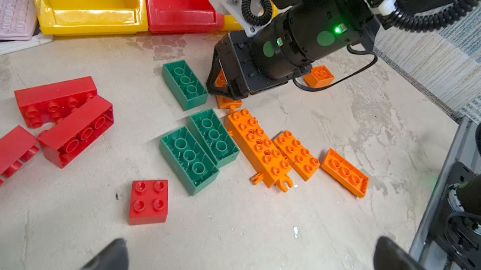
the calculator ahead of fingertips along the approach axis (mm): 232
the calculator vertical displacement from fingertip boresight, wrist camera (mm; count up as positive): 40
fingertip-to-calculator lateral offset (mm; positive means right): -267
